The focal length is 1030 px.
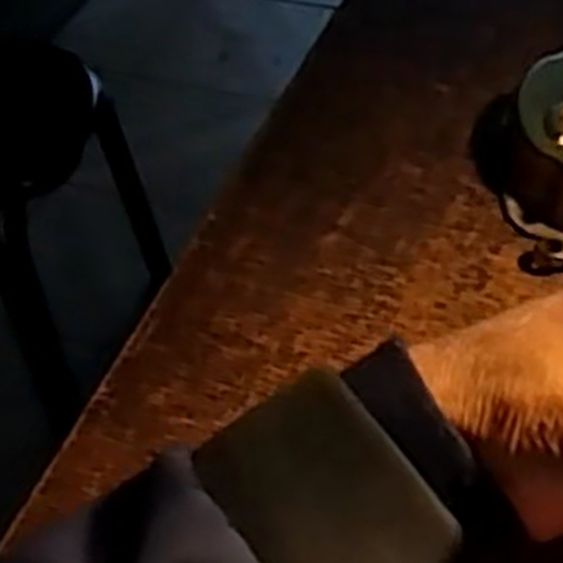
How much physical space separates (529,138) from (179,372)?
0.605ft

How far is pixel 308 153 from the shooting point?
49.6 cm

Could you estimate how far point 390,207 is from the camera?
1.548 feet

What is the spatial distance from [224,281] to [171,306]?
0.084 feet

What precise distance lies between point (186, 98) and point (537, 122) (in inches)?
47.00

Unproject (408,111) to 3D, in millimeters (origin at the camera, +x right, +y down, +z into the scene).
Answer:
(63, -84, 516)

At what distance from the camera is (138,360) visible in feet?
1.371

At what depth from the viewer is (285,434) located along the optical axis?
0.803 ft

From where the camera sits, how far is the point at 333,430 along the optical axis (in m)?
0.240

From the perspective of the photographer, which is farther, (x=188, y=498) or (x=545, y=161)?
(x=545, y=161)

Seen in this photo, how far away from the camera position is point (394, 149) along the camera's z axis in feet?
1.632

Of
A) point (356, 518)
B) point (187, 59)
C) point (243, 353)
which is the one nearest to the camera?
point (356, 518)

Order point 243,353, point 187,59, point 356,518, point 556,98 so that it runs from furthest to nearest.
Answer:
point 187,59 → point 556,98 → point 243,353 → point 356,518

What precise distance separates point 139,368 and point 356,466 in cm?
19.3

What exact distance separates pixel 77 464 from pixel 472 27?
325mm

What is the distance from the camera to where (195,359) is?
1.370ft

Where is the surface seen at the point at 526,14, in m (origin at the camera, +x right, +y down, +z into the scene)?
(0.133, -0.145, 0.567)

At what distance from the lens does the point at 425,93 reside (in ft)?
1.720

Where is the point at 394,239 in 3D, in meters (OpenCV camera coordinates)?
(0.050, -0.019, 0.459)

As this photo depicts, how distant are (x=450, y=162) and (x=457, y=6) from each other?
0.428 ft

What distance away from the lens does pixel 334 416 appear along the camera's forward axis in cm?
24.0

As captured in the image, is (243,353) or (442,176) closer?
(243,353)

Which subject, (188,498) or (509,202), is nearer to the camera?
(188,498)
